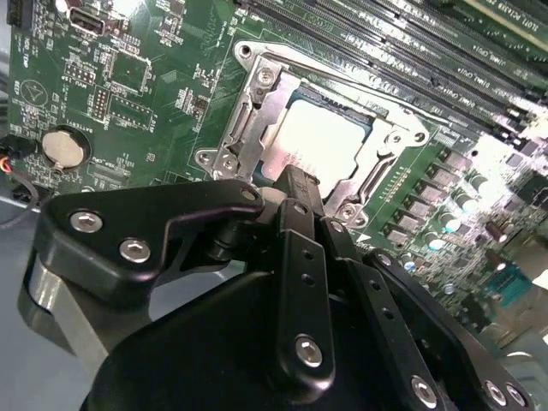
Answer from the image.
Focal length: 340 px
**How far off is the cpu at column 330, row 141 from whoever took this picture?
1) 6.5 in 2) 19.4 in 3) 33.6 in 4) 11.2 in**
1

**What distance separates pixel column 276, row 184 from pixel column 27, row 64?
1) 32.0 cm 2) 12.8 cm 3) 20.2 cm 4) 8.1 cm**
2

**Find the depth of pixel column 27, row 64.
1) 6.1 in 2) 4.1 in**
1

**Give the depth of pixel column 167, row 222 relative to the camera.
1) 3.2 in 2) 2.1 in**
1

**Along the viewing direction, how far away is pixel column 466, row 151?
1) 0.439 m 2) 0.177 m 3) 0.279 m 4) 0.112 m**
2

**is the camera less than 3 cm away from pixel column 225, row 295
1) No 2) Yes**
1

